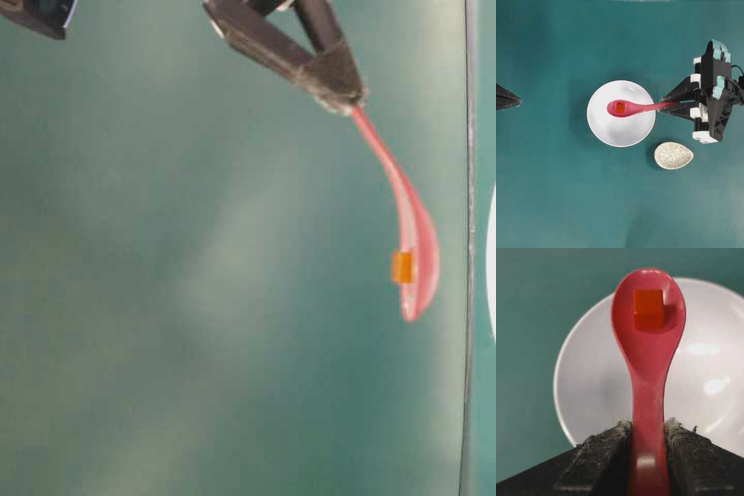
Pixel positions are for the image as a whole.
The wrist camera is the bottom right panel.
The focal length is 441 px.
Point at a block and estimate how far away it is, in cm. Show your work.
Pixel: (648, 308)
Endpoints: (649, 289), (649, 330)
Size in pixels = 330 - 289 = 41 px
True size ≈ 1.5 cm
Distance from the camera = focal length × true size / size in pixels = 441 × 1.5 / 41 = 16.1 cm
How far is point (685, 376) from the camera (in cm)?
35.2
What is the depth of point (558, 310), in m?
0.394
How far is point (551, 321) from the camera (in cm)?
39.0
